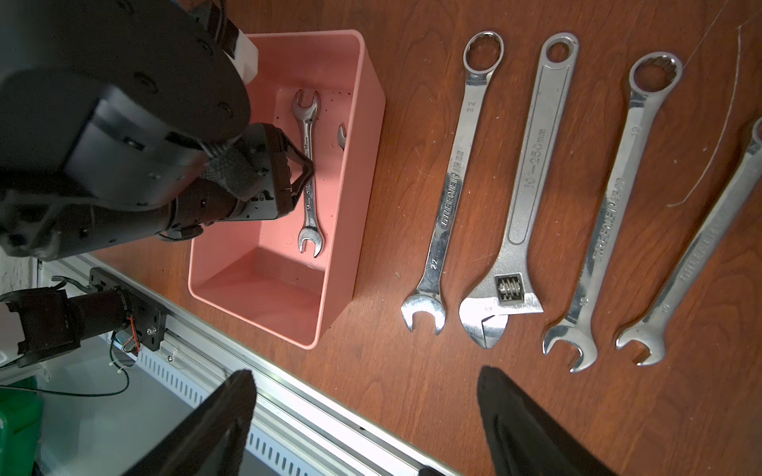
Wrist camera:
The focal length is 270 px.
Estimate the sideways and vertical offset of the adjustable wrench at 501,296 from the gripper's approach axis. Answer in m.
Right 0.110 meters, down 0.060 meters.
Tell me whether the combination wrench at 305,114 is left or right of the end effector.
Left.
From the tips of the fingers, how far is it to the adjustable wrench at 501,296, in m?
About 0.177 meters.
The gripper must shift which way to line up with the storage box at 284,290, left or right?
Left.
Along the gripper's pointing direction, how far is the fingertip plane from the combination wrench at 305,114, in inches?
About 10.1 inches.
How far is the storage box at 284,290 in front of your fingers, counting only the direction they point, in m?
About 0.186 meters.
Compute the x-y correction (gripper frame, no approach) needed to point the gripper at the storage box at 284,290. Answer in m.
Left 0.104 meters, down 0.101 meters.
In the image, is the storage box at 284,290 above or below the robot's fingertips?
Above.
